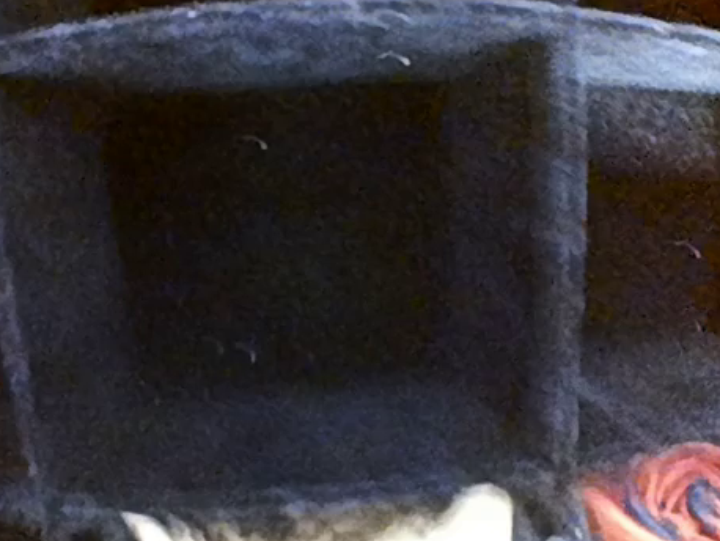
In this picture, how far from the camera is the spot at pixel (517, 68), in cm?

8.5 cm

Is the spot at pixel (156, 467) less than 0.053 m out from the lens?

no

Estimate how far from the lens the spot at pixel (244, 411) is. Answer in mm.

112 mm

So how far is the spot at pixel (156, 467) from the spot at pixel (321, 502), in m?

0.032 m

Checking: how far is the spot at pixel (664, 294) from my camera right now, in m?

0.142 m

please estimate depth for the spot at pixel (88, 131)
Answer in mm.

103 mm

